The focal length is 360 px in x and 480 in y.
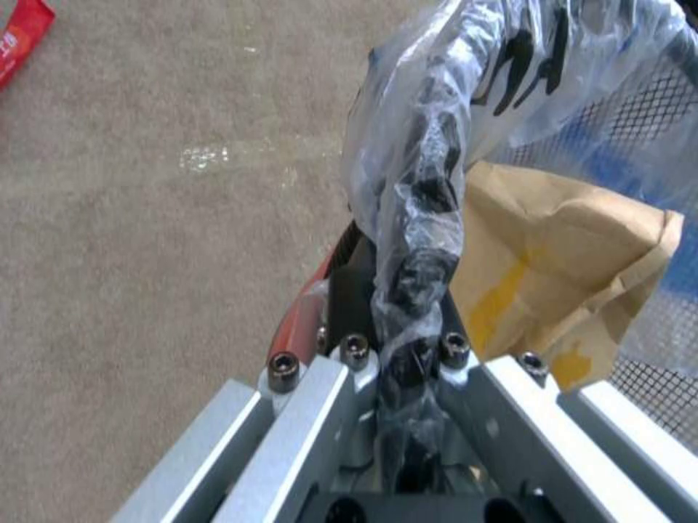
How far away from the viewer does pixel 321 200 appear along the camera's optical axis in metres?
0.63

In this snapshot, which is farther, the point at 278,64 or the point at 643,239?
the point at 278,64

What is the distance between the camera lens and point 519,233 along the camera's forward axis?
128mm

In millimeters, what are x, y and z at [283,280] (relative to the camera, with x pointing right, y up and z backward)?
(-99, -24, -546)

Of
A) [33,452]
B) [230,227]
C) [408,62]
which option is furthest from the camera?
[230,227]

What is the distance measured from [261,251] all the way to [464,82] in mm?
483

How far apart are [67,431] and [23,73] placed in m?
0.38

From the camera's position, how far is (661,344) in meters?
0.17

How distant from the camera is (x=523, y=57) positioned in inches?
4.26

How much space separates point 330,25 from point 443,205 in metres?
0.81

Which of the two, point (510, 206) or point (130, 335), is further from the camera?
point (130, 335)

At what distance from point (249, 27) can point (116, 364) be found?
0.52 m

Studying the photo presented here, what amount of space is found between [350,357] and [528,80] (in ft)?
0.29

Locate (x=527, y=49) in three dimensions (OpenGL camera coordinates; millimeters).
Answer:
(54, 48, -107)

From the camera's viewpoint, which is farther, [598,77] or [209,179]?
[209,179]

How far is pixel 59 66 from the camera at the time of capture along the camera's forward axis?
0.52m

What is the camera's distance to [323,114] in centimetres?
70.0

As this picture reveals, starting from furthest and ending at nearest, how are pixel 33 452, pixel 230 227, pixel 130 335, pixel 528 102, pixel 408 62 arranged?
pixel 230 227 > pixel 130 335 > pixel 33 452 > pixel 528 102 > pixel 408 62

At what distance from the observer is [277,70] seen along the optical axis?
68.9 centimetres

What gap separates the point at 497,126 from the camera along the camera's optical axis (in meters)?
0.12

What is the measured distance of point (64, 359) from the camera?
40.2 cm

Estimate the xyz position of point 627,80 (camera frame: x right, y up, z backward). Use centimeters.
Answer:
(10.6, 5.1, -13.4)

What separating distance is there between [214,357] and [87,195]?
0.23 meters
